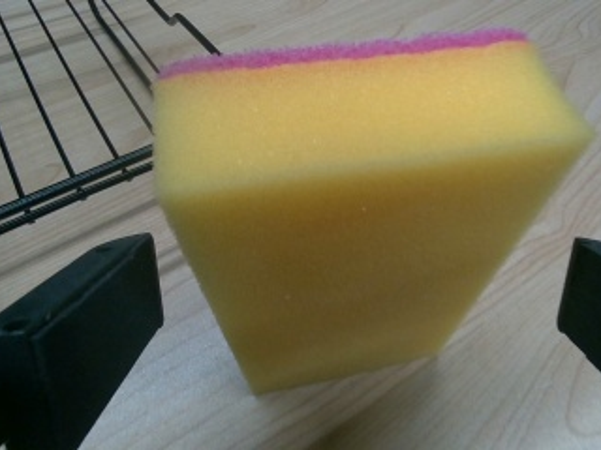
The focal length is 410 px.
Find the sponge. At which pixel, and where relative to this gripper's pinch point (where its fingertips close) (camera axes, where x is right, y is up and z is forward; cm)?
[361, 205], offset (-0.5, 1.1, -4.9)

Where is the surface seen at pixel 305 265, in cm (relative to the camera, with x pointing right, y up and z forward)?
(0.1, -0.7, 7.6)

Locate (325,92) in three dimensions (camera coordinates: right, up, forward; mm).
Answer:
(4, 21, 66)

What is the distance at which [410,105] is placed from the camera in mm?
64

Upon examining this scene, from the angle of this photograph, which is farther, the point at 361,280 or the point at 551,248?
the point at 551,248

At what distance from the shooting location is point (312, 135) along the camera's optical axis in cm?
6.1

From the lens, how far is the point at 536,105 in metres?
0.064

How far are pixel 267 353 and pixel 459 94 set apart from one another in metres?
0.080

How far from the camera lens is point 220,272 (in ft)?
0.240

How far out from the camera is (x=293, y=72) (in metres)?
0.068

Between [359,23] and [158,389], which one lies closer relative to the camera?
[158,389]

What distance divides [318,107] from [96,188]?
0.379ft

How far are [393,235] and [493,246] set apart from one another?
0.085 ft

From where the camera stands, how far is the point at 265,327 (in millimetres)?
96

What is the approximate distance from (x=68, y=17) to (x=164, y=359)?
259 mm

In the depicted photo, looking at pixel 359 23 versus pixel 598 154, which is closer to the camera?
pixel 598 154

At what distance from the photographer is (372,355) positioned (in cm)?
13.2

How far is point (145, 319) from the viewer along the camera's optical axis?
87mm
